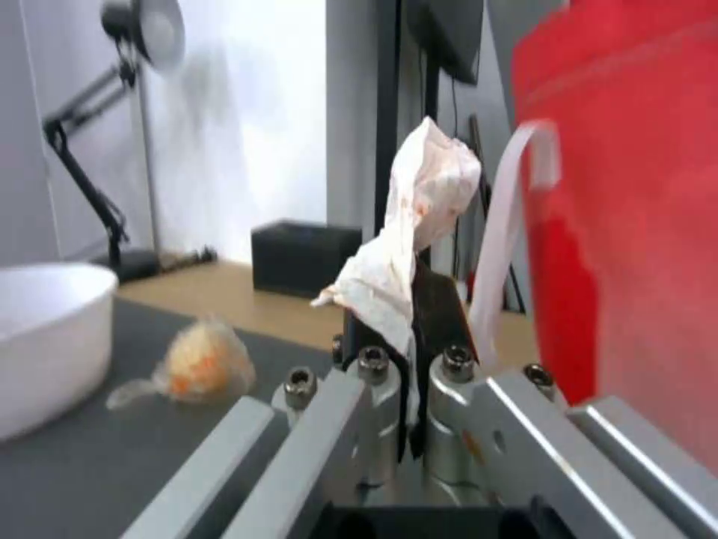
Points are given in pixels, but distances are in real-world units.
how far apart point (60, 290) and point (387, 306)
Estimated: 23 inches.
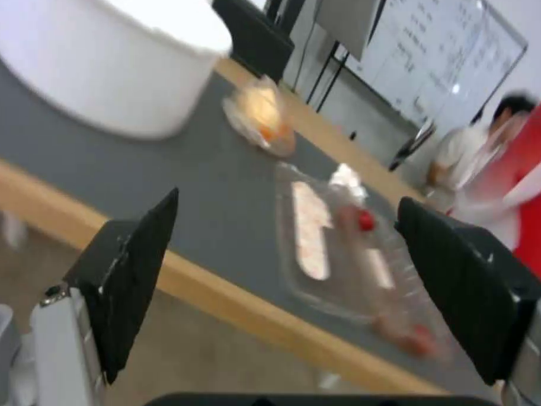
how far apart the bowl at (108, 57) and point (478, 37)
Estimated: 133 inches.
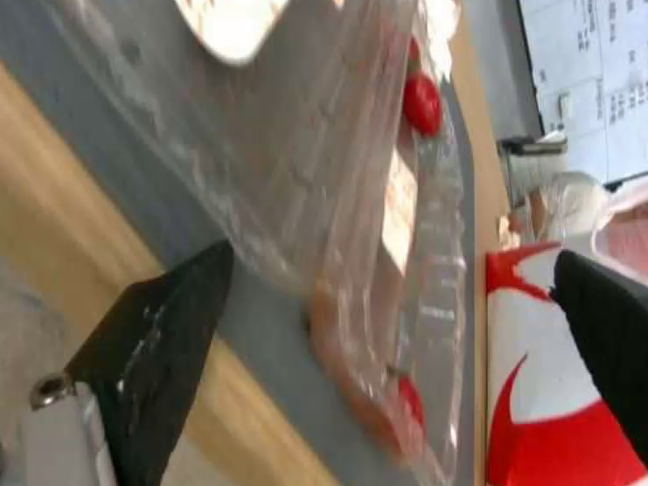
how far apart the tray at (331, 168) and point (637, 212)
Estimated: 11 inches.
